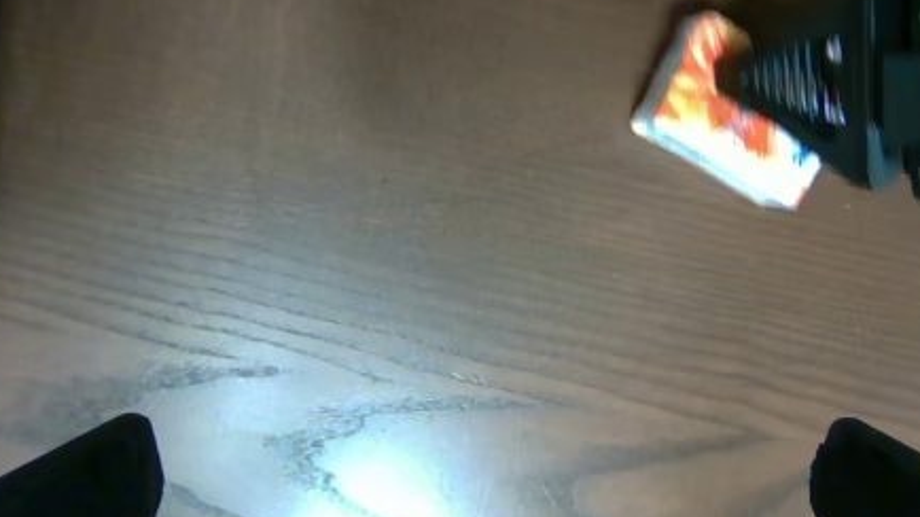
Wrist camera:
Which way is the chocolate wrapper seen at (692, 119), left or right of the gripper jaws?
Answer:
right
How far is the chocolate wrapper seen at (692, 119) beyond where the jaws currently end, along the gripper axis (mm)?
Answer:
198
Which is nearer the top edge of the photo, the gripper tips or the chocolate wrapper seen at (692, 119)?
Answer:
the chocolate wrapper seen at (692, 119)
